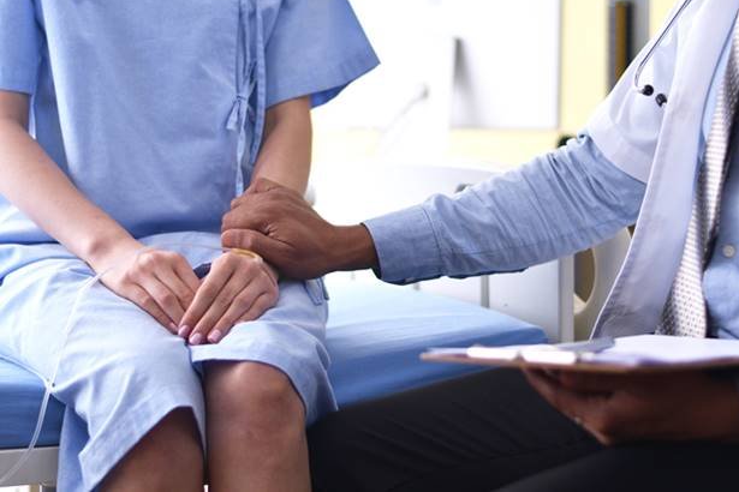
Question: How wide should I open the fingers to get around the shirt cuff near (405, 246)?
Options: 8 centimeters | 4 centimeters
Answer: 8 centimeters

Question: When you look at this photo, can you tell me which of the two, the clipboard or the shirt cuff near (405, 246), is positioned farther away from the camera that took it?
Options: the shirt cuff | the clipboard
Answer: the shirt cuff

